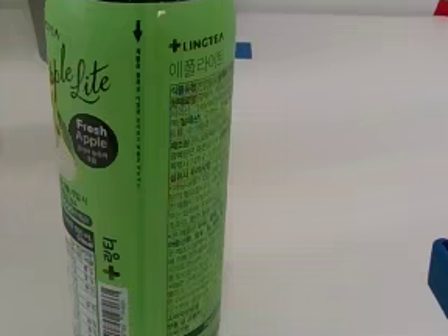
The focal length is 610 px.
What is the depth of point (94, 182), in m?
0.197
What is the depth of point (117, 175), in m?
0.193
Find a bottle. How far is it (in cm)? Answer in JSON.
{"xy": [139, 39], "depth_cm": 17.3}
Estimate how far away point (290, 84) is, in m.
0.502
